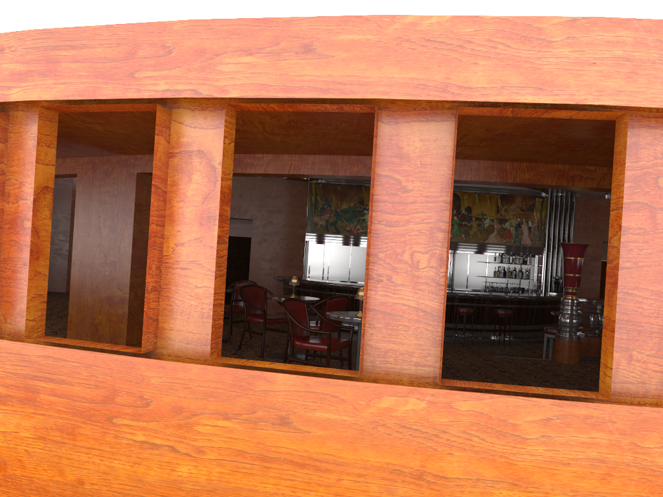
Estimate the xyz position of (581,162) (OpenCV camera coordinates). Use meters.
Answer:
(2.29, -0.87, 5.28)

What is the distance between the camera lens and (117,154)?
6623mm

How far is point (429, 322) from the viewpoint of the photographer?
313 cm

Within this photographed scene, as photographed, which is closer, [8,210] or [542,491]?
[542,491]

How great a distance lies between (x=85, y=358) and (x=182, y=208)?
1.04 m

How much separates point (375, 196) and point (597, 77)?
1.25 m

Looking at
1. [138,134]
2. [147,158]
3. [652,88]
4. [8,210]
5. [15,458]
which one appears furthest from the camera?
[147,158]

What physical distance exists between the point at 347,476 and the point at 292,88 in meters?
2.05

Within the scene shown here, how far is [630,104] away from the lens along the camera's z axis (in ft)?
9.24

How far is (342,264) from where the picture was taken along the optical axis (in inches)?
601

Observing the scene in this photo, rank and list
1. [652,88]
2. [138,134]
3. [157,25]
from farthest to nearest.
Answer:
[138,134], [157,25], [652,88]

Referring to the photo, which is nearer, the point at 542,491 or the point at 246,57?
the point at 542,491

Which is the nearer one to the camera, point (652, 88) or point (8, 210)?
point (652, 88)

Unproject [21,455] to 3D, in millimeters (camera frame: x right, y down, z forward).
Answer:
(-1863, 1196, 3453)

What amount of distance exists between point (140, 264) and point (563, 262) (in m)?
5.52

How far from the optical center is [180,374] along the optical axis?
317 cm

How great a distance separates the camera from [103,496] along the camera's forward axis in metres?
3.28

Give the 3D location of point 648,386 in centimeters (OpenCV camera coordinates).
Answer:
(166, 68, 301)

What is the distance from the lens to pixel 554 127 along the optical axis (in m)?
4.05

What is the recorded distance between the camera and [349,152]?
218 inches

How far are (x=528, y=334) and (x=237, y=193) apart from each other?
7758mm

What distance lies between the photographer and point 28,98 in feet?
11.4

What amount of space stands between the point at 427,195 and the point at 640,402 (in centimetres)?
156
